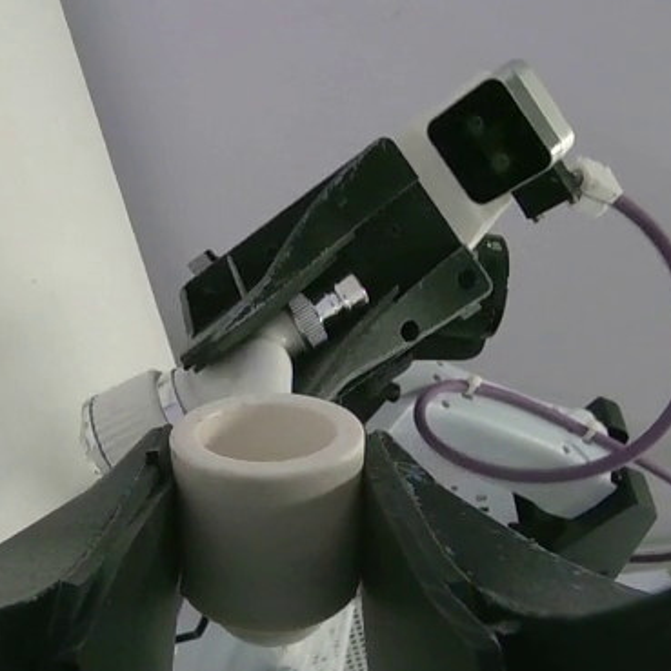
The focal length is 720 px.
What would you say the width of the short white pipe fitting at (266, 466) is, in centimeters? Answer: about 2.9 cm
How long is the short white pipe fitting at (266, 466) in reality, in centimeters? Answer: about 4.5 cm
